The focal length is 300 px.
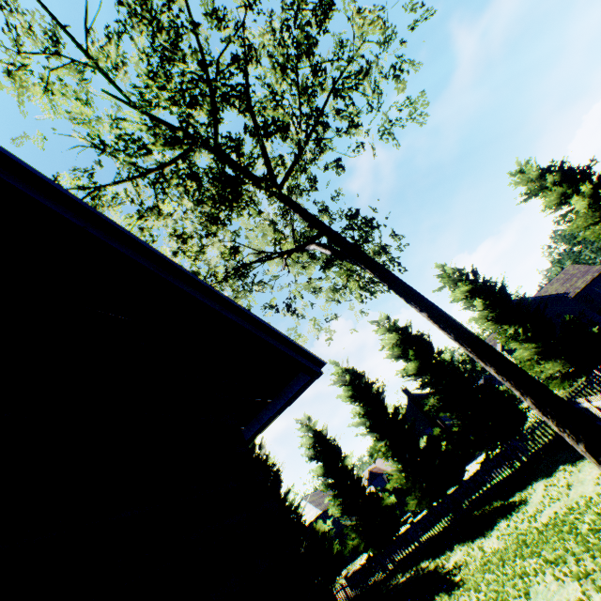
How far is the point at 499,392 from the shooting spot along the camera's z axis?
1853 centimetres

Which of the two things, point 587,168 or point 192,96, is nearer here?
point 192,96

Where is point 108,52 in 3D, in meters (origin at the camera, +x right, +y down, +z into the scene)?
(-6.94, -8.98, 10.87)

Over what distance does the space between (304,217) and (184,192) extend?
5.56m

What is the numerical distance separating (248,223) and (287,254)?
7041 mm

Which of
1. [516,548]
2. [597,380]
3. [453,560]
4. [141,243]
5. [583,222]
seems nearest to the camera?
[141,243]

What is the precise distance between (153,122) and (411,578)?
22.3 meters

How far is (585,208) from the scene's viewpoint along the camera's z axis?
795 inches

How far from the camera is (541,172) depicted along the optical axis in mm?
22312

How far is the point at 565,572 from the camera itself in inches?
238

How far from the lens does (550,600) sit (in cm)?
574

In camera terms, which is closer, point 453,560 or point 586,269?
point 453,560

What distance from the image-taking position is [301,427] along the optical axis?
23.7m

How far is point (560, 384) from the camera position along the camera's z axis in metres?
18.0

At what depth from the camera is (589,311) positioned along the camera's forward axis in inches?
1447

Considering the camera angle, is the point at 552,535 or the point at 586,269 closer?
the point at 552,535

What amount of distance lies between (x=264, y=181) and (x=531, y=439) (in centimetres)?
1846

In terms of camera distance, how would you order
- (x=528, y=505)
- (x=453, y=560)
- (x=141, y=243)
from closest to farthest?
(x=141, y=243) → (x=528, y=505) → (x=453, y=560)

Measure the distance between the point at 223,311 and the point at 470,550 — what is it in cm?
1449

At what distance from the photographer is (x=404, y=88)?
1216 cm

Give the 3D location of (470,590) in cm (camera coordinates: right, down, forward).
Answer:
(480, 820, 851)

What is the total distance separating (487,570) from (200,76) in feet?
61.6

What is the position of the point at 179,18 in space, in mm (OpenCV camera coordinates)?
(-4063, -9501, 10117)
